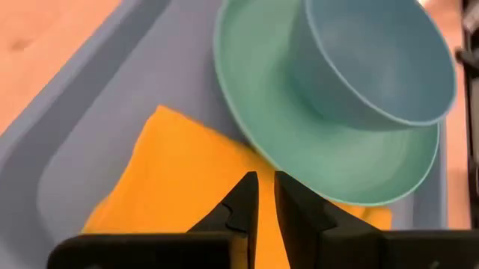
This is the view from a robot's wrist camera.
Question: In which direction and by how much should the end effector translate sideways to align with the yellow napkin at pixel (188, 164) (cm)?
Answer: Should be 5.1 centimeters left.

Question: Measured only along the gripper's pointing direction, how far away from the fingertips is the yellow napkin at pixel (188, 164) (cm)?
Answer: Approx. 7.2 centimeters.

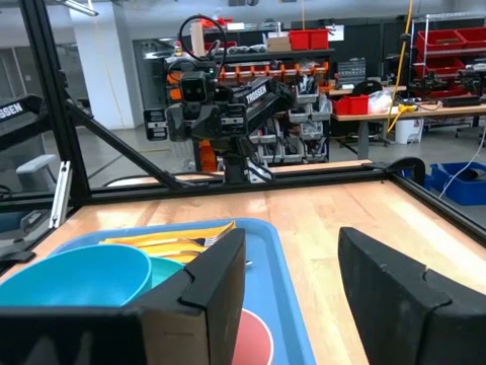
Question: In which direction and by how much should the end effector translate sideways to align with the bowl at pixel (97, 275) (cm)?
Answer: Should be 19.9 centimeters left.

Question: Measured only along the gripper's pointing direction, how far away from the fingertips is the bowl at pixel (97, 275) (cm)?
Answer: Approx. 21.7 centimeters.

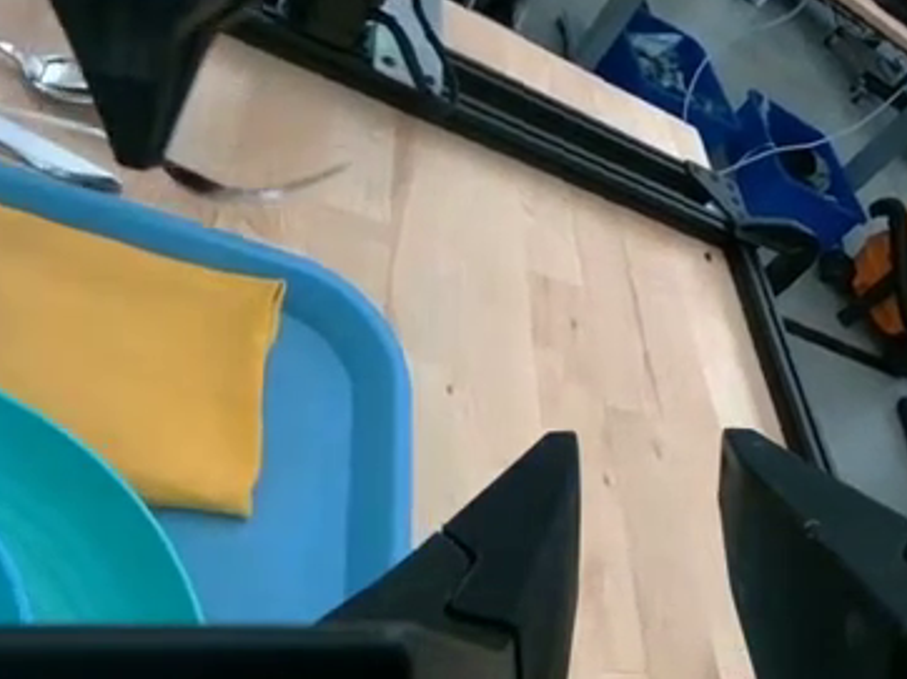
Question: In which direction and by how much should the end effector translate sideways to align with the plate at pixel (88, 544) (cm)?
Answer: Should be 17.1 centimeters left.

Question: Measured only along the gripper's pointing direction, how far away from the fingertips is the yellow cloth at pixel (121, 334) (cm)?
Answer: Approx. 21.4 centimeters.

